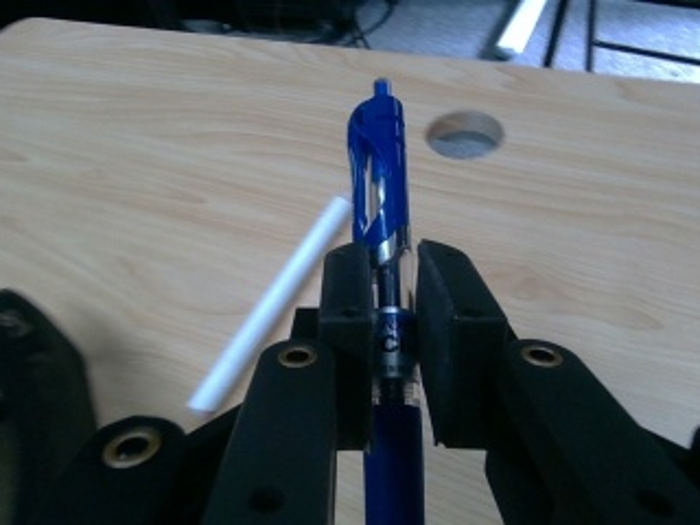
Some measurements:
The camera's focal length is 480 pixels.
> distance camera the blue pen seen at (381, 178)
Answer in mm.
~113 millimeters
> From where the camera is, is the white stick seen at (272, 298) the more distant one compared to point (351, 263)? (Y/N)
Y
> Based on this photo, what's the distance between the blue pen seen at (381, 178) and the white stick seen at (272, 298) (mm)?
~140 millimeters
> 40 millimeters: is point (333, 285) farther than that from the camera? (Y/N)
Y
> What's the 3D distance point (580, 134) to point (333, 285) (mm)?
~266 millimeters
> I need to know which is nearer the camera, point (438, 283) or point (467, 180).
point (438, 283)
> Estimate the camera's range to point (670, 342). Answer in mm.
~207 millimeters
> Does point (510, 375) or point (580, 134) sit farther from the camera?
point (580, 134)
